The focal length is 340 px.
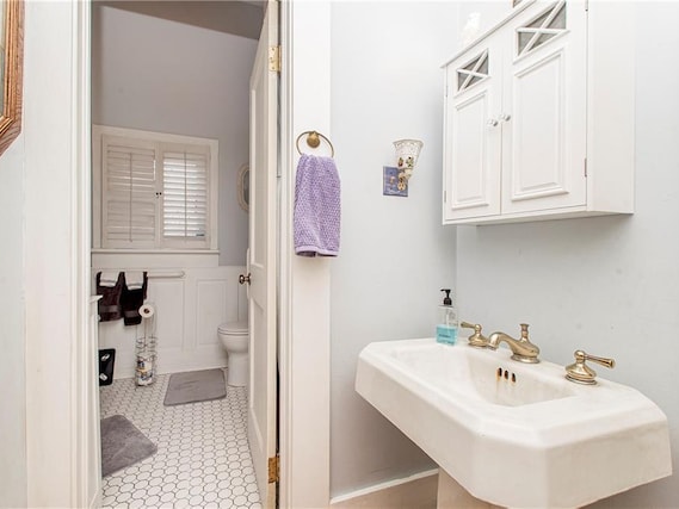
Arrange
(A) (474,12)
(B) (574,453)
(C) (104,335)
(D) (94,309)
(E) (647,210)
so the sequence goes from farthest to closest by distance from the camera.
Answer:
(C) (104,335)
(A) (474,12)
(D) (94,309)
(E) (647,210)
(B) (574,453)

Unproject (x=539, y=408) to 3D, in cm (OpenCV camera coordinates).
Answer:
(42, 33, 75)

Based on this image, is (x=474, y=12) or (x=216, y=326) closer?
(x=474, y=12)

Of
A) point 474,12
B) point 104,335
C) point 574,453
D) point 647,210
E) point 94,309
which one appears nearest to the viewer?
point 574,453

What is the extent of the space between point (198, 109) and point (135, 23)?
0.76m

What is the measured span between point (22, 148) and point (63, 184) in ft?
0.43

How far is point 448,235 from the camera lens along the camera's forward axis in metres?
1.49

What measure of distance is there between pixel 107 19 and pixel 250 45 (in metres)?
1.09

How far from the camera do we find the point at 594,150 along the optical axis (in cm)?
88

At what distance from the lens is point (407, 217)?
55.1 inches

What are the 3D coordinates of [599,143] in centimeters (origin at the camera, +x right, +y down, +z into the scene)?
(65, -28, 89)

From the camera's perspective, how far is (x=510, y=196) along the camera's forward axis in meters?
1.08

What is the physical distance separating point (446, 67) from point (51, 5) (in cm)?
128

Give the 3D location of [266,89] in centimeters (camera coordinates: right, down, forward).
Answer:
(-30, -67, 137)

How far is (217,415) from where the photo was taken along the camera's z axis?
2.11 meters

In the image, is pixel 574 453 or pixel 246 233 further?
pixel 246 233

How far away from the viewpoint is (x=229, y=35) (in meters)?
2.94

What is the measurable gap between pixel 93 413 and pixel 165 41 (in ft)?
9.33

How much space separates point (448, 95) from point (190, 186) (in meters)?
2.30

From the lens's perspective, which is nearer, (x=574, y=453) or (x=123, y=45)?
(x=574, y=453)

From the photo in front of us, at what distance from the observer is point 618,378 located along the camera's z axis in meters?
0.97

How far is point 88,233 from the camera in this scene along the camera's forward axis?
40.8 inches

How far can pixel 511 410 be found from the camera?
73 centimetres
